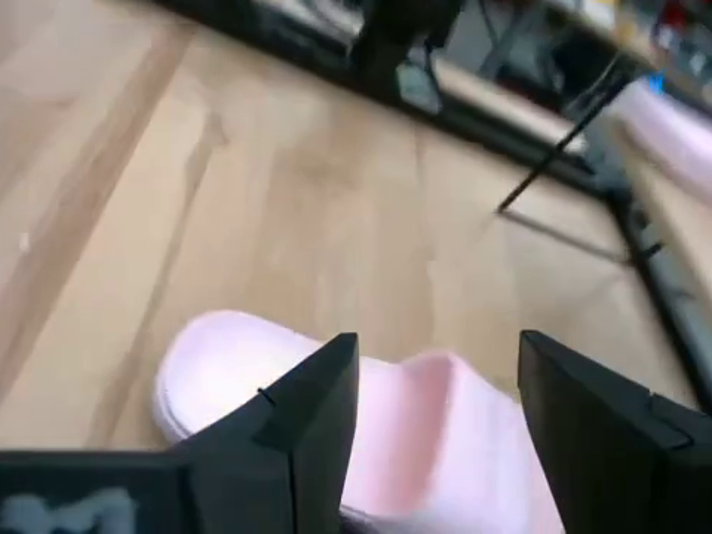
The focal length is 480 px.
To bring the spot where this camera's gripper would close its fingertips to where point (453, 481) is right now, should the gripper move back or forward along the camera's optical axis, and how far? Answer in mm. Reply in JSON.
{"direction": "forward", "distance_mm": 121}

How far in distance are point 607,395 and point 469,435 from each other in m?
0.182

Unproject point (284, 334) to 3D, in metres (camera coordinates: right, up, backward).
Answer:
(-0.039, -0.037, -0.265)

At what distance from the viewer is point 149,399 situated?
247 mm

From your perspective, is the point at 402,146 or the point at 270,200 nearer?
the point at 270,200

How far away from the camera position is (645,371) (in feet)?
1.423

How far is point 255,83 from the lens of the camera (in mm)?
440

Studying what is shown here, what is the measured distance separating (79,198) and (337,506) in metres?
0.278

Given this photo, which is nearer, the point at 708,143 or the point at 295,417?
the point at 295,417

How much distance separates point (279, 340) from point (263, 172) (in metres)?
0.164

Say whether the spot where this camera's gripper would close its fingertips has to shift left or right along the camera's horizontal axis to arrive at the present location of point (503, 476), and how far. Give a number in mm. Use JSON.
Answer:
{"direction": "right", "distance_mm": 60}

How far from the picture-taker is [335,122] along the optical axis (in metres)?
0.459

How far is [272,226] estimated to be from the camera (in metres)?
0.348

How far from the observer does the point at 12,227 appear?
0.269 m

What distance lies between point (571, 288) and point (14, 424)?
442mm

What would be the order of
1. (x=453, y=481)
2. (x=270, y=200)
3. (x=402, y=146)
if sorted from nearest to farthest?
(x=453, y=481) → (x=270, y=200) → (x=402, y=146)

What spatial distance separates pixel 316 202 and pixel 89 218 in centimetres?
15.7

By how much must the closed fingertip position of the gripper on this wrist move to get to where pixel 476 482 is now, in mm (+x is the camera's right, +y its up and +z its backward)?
(43, -90, -128)

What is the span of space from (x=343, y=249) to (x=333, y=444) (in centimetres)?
28.7

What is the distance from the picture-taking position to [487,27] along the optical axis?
308.7cm

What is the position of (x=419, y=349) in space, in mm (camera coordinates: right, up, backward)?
(45, -58, -335)

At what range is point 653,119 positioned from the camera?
1.116ft

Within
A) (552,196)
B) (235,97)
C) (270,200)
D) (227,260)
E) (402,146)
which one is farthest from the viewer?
(552,196)

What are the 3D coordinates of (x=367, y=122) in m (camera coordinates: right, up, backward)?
(0.012, 0.146, -0.483)

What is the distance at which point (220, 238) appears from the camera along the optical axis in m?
0.322

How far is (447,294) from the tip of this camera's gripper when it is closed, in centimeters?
27.9
